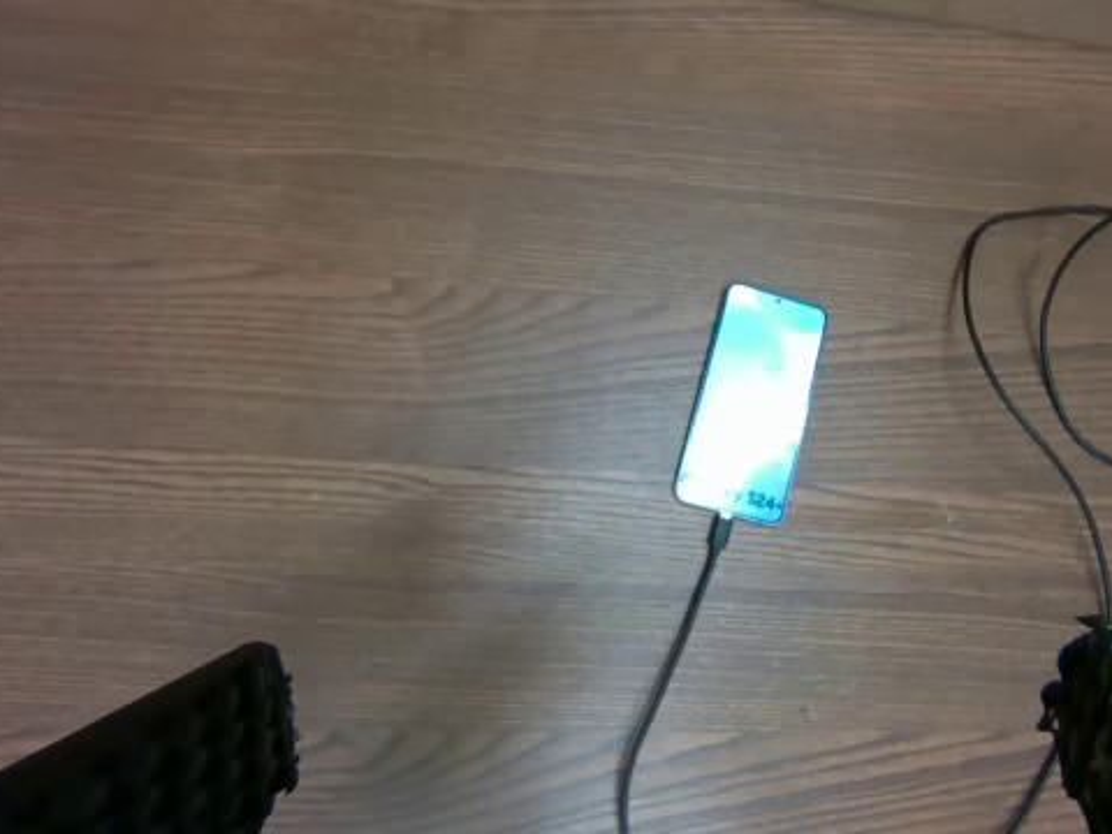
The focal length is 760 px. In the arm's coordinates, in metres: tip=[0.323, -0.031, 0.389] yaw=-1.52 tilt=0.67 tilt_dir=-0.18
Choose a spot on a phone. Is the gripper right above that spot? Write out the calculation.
Phone: at (735, 473)
Spot straight below the gripper: (538, 587)
Offset right in the picture ≈ 0.128 m
Offset up in the picture ≈ 0.076 m
Picture right, in the arm's axes = (cos(yaw), sin(yaw)) = (cos(-1.52), sin(-1.52)) = (0.051, -0.999)
Picture up, in the arm's axes = (-sin(yaw), cos(yaw)) = (0.999, 0.051)
Move = offset right * picture right + offset up * picture up = 0.128 * (0.051, -0.999) + 0.076 * (0.999, 0.051) = (0.082, -0.124) m
Goal = tip + move = (0.323, -0.031) + (0.082, -0.124) = (0.405, -0.155) m
Distance to move = sqrt(0.082^2 + (-0.124)^2) = 0.149 m
Lined up (within 0.02 m)? 0.149 >= 0.02, so no
